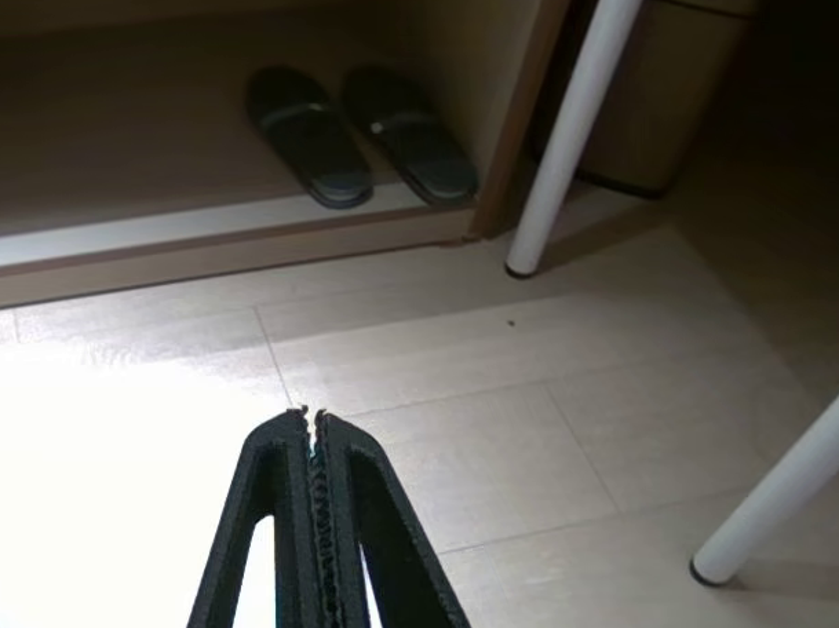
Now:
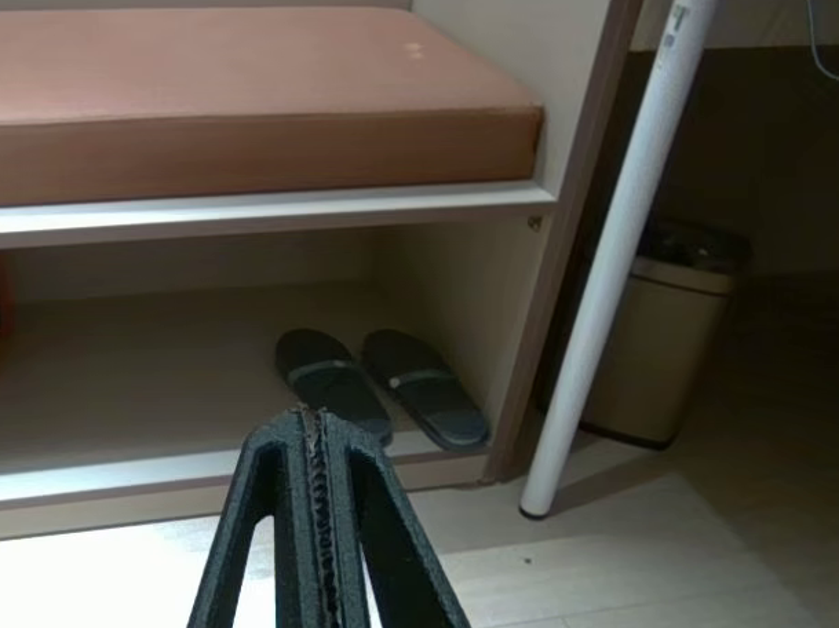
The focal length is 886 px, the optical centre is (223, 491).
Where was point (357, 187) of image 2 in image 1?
out of view
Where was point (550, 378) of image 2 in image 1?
[546, 119]
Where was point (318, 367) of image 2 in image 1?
[294, 111]
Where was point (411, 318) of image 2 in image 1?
[396, 51]
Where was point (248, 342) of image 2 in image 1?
[215, 83]
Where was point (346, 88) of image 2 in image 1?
out of view
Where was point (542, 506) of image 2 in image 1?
[529, 263]
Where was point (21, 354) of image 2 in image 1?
out of view
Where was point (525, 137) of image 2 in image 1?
out of view
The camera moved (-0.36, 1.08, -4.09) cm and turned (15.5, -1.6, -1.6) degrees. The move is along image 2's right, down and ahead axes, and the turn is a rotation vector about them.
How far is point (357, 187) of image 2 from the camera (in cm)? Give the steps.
Same point in image 1: out of view, so can't triangulate
Depth by eye ~ 99.9 cm
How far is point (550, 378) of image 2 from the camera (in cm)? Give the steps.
Same point in image 1: (546, 119)
Lens distortion: small
Without the rotation = (546, 119) rotated by (-15.5, 1.6, 1.6) degrees = (557, 384)
Disparity in x = 557 - 550 = 7 px, too small to triangulate
Depth by eye ~ 132.0 cm
